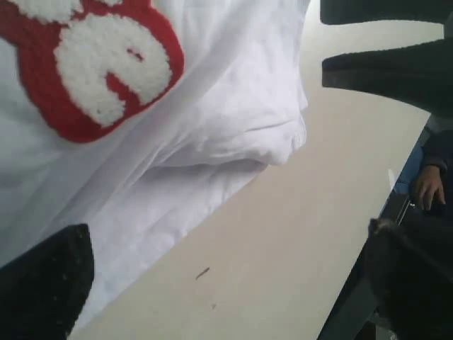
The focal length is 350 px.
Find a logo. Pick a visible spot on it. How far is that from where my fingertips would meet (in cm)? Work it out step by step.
Where the fingertips would meet: pixel (230, 247), depth ≈ 12.0 cm
Logo: pixel (92, 63), depth ≈ 13.3 cm
Forward = object depth − fingertip depth = 13.3 − 12.0 = 1.3 cm
Right of the fingertips ≈ -5.2 cm
Down from the fingertips ≈ -6.6 cm
Straight-line distance = √(forward² + right² + down²) = √(1.3² + (-5.2)² + (-6.6)²) = 8.5 cm
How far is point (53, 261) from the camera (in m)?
0.094
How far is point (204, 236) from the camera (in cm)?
25.6
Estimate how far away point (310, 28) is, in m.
0.346
